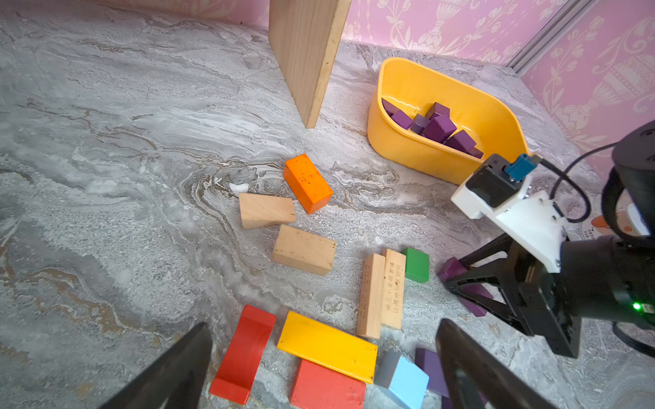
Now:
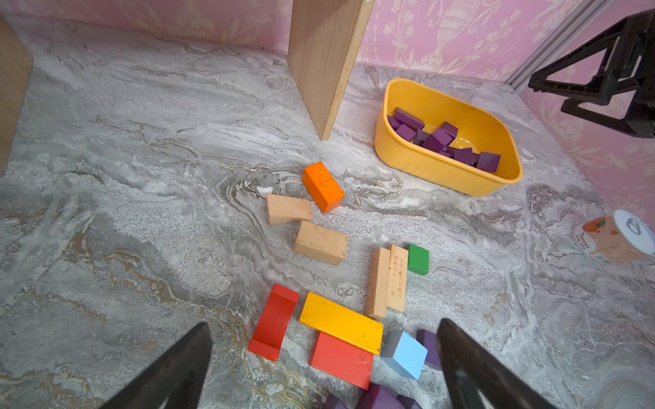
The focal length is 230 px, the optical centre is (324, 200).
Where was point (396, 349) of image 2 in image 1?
[392, 379]
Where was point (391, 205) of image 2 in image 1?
[386, 202]
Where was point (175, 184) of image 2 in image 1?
[128, 182]
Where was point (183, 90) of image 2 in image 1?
[142, 69]
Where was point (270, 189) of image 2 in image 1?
[246, 187]
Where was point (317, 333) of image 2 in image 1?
[299, 361]
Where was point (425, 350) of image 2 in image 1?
[426, 377]
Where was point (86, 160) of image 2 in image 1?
[11, 153]
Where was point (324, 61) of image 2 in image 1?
[307, 33]
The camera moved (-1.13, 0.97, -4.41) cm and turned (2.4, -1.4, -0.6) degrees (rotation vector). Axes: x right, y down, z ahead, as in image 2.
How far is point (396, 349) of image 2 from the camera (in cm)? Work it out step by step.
Same point in image 1: (392, 379)
Lens distortion: small, but non-square pixels can throw off triangulation
Estimated depth ≈ 23.2 cm
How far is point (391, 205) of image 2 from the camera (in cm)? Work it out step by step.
Same point in image 1: (386, 202)
Lens distortion: small
Corrected for the turn = (386, 202) rotated by (-2.4, 1.4, 0.6) degrees = (392, 212)
Shift in y = 212 − 205 = 7 px, too small to triangulate
Estimated depth ≈ 35.7 cm
